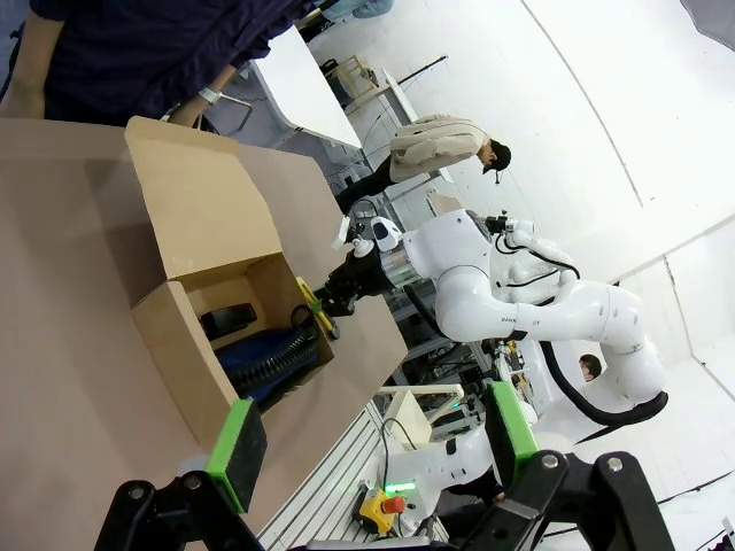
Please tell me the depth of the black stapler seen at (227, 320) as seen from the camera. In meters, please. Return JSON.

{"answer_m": 0.53}

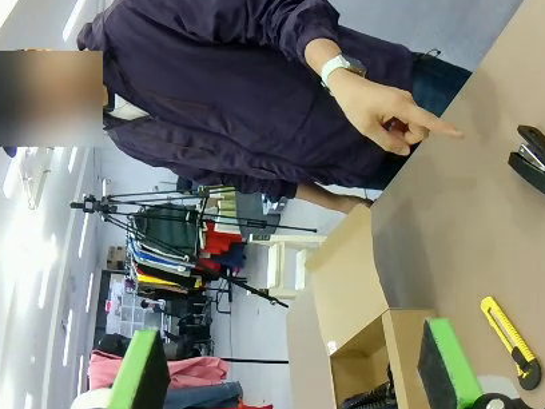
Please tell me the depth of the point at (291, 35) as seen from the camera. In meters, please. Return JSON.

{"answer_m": 0.71}

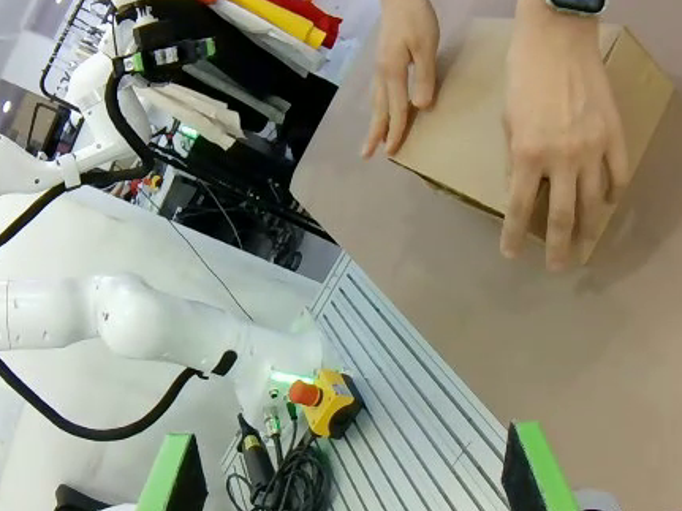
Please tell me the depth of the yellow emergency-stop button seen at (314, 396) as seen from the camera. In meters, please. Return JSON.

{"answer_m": 0.85}

